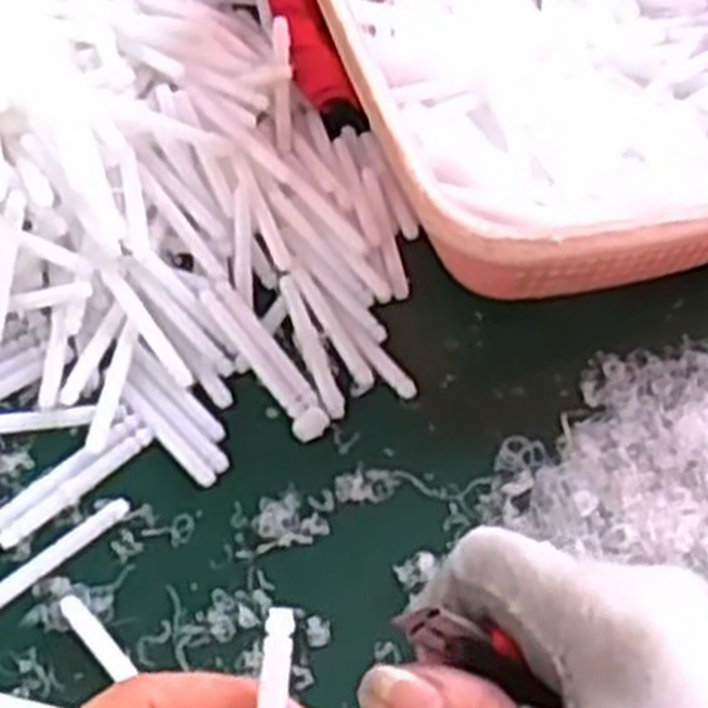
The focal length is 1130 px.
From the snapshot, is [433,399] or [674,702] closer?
[674,702]

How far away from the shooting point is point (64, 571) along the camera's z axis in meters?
0.379

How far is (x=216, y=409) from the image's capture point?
41.0 cm

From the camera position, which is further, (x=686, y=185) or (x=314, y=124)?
(x=314, y=124)

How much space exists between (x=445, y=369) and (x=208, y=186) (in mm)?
115

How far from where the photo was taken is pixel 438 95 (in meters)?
0.438

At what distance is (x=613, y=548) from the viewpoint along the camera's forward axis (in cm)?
36.9

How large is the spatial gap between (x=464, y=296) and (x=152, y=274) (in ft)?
0.387

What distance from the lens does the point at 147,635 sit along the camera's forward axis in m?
0.370

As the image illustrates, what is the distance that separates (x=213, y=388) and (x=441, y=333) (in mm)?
87

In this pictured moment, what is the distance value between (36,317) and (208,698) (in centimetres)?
20.1

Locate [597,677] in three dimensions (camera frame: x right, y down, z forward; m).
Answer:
(0.055, 0.073, 0.258)

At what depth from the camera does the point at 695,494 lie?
14.89 inches

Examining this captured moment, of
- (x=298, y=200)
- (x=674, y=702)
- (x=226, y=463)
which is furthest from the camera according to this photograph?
(x=298, y=200)

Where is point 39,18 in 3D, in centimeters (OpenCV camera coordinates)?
(-12.8, -13.7, 46.6)

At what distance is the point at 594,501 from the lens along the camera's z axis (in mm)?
377

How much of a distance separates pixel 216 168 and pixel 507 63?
0.124 metres

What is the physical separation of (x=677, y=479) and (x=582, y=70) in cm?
17.2

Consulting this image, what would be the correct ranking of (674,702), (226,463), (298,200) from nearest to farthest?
(674,702) → (226,463) → (298,200)

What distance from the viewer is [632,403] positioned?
405 millimetres

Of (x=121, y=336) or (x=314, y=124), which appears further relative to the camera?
(x=314, y=124)

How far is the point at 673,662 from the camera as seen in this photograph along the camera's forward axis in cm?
25.6

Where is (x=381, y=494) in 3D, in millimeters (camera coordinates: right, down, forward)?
(10, 48, 395)
